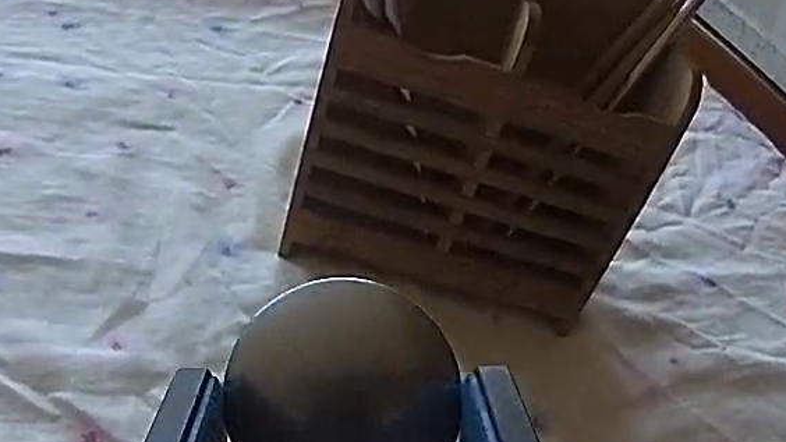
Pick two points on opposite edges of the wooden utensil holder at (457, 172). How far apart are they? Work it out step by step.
Real span ≈ 14.5 cm
Edges: (331, 39), (682, 132)
Span in pixels = sqrt((682 - 331)^2 + (132 - 39)^2) = 363 px
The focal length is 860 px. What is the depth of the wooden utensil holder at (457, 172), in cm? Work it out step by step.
Depth = focal length * real span / span in pixels = 860 * 14.5 / 363 = 34.4 cm
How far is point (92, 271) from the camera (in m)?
0.343
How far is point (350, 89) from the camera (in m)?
0.338
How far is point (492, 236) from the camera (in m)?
0.366
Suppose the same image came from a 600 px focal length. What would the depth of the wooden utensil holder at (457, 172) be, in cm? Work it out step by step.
Depth = focal length * real span / span in pixels = 600 * 14.5 / 363 = 24.0 cm
